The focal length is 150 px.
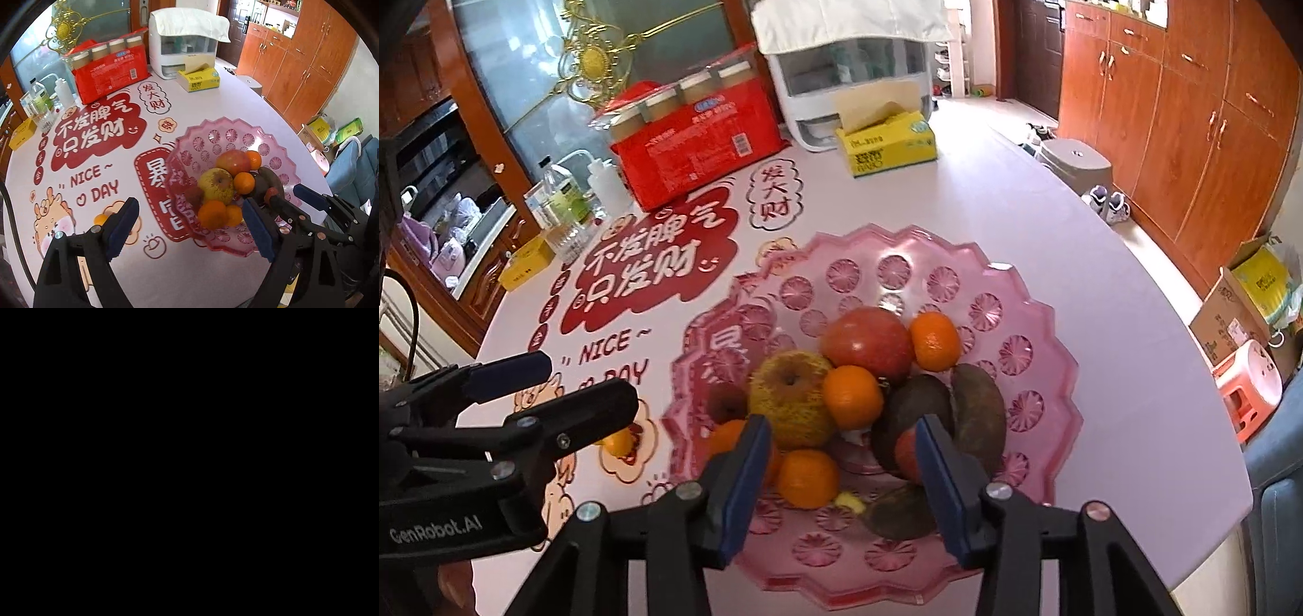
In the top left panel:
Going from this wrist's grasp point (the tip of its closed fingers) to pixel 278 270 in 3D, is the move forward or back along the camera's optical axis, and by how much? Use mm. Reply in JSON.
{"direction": "back", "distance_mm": 88}

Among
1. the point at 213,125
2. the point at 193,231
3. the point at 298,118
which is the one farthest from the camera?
the point at 298,118

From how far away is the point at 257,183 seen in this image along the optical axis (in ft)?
0.83

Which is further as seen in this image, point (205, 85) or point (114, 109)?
point (205, 85)

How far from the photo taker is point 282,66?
47.26 inches

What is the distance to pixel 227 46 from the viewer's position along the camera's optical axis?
2.25m

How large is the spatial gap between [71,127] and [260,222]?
54.0 cm

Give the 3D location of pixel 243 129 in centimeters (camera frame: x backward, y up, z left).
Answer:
(-31.9, 7.4, -12.8)

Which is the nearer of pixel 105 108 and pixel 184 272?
pixel 184 272

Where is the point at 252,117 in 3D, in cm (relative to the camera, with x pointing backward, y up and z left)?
(-43.8, 14.5, -21.4)

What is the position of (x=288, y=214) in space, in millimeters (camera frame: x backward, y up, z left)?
(-110, -52, -97)

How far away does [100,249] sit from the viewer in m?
0.06

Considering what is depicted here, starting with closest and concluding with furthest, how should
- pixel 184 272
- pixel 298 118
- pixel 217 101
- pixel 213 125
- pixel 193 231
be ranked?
pixel 193 231
pixel 184 272
pixel 213 125
pixel 217 101
pixel 298 118

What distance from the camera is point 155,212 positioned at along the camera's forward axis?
10.44 inches

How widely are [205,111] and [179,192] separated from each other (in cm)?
28.7

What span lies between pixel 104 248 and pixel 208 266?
23.0 cm

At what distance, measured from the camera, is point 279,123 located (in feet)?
1.45

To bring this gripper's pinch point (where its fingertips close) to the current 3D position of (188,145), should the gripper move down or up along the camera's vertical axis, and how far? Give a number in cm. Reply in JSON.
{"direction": "up", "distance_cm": 6.5}

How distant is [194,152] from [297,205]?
0.792ft

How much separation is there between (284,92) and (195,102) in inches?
64.17

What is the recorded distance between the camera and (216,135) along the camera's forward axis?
317 mm

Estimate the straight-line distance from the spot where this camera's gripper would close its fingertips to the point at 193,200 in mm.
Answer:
103

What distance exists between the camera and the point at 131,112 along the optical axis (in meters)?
0.40

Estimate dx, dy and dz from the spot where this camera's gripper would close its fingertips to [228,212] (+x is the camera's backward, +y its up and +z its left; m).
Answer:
(-0.091, -0.050, -0.066)

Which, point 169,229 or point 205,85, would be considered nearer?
point 169,229

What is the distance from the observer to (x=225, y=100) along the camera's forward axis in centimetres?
47.0

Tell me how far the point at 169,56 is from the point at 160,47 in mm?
49
